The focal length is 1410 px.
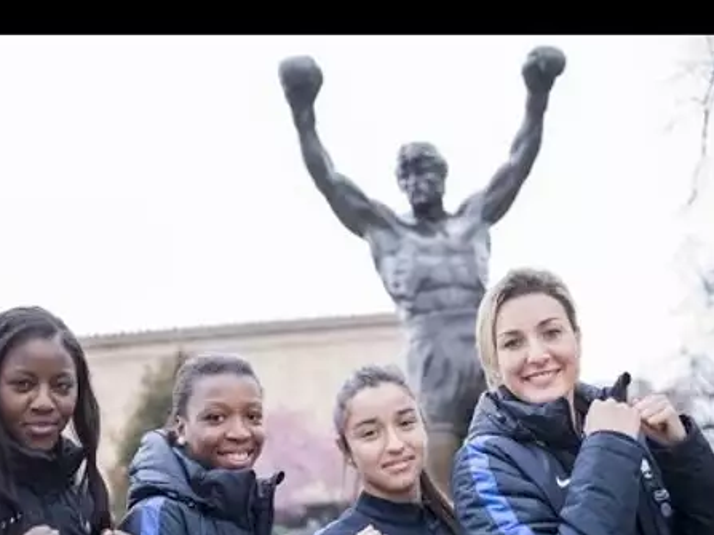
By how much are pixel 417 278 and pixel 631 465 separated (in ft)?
2.41

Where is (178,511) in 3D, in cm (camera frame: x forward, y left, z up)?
(233, 30, -41)

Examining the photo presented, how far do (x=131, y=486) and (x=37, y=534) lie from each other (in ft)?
0.61

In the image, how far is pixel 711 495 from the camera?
2403 mm

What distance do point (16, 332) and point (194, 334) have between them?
1.27ft

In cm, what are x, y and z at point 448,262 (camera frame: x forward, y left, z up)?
(284, -18, 1)

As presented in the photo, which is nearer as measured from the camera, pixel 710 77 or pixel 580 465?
pixel 580 465

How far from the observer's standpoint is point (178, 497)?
2.34 meters

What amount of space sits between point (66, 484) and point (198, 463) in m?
0.23

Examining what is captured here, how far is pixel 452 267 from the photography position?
2.83m

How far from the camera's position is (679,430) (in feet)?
7.89

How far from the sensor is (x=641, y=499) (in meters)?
2.30

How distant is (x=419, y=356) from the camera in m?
2.77

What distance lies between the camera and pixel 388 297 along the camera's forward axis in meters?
2.85

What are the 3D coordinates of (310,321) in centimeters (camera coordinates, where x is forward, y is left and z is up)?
(282, 9, -11)

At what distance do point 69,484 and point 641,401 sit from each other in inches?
39.0

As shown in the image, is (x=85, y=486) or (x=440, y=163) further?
(x=440, y=163)

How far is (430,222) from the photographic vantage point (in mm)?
2871

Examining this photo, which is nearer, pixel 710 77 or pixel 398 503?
pixel 398 503

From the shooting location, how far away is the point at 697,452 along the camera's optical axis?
7.85 ft

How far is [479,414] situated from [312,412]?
342mm
